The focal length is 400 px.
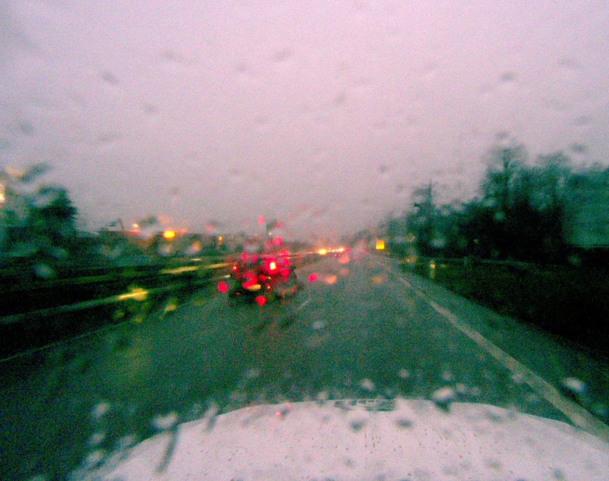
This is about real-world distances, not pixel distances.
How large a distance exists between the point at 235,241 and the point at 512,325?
7.25 metres

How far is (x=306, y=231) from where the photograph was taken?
67998mm

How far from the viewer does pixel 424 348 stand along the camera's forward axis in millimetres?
5996

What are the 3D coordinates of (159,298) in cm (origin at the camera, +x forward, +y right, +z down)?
(1394, -459, 189)

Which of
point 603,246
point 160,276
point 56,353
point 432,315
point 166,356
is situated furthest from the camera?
point 432,315

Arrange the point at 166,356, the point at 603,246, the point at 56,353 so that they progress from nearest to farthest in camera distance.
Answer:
the point at 166,356 → the point at 56,353 → the point at 603,246

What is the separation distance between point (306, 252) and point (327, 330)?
198ft

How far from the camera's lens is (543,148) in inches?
365

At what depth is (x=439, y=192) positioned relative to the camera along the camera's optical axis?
31.3 meters

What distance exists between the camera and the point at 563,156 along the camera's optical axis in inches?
313

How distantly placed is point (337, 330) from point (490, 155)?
6.16 m

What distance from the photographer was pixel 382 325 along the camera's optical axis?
25.9ft

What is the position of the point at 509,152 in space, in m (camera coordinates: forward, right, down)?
(9.70, 5.28, -2.22)

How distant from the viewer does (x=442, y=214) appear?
1244 inches

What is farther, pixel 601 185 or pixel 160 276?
pixel 160 276

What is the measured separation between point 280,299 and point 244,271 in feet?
4.06

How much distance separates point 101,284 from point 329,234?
5732 cm

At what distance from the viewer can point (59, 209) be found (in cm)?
5417

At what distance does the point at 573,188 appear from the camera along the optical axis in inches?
355

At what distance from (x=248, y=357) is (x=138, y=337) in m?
2.64

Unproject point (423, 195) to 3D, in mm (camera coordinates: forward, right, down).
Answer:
(31791, 9817, -3627)

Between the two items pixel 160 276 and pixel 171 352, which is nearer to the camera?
pixel 171 352

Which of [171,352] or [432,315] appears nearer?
[171,352]
